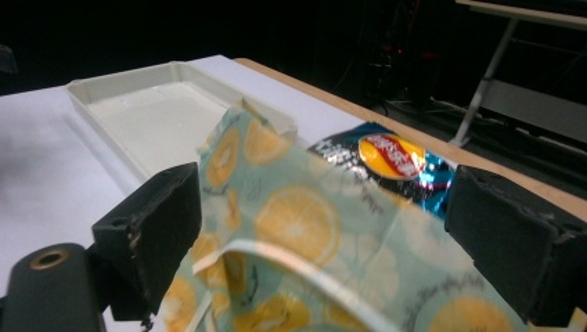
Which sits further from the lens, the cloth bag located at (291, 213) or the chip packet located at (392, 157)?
the chip packet

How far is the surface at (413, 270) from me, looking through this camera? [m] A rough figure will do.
0.15 metres

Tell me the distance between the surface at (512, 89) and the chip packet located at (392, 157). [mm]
1569 millimetres

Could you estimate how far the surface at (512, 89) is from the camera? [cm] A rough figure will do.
144 centimetres

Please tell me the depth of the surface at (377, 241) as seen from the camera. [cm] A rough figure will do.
16 centimetres

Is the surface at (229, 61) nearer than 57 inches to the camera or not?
yes

